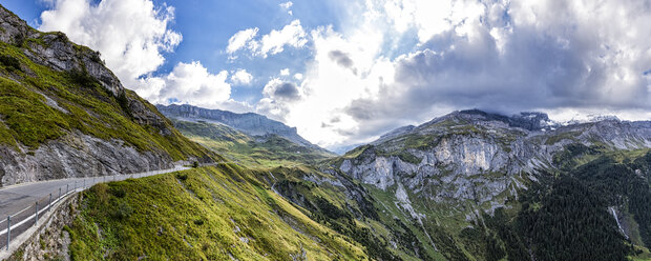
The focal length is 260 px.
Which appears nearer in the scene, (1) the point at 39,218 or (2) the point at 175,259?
(1) the point at 39,218

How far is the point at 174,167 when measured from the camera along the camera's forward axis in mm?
78250

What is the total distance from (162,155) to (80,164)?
33.7 m

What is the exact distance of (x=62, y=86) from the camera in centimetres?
7094

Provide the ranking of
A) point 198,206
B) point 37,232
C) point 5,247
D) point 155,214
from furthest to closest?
1. point 198,206
2. point 155,214
3. point 37,232
4. point 5,247

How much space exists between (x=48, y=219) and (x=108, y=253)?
6.06 metres

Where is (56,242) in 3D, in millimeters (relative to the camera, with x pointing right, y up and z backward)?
(-21538, -8943, -20875)

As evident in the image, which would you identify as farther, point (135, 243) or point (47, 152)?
point (47, 152)

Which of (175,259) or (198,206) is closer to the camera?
(175,259)

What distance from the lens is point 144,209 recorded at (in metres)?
33.9

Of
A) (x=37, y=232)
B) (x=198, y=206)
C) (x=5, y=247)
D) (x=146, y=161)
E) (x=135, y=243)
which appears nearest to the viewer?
(x=5, y=247)

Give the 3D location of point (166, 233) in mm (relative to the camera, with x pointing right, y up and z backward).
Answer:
(-20111, -12943, -33000)

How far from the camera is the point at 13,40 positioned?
78.4 m

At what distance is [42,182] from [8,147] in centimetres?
568

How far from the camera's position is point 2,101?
1686 inches

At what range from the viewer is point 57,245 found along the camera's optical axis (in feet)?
68.2

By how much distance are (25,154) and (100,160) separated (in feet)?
43.6

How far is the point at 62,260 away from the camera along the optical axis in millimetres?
19516

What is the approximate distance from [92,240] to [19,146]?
2387cm

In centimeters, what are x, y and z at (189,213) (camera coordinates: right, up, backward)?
(-2198, -1332, -4219)

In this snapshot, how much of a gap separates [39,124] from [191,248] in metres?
33.8

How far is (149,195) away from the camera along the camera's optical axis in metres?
39.0

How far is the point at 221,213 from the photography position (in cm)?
5503
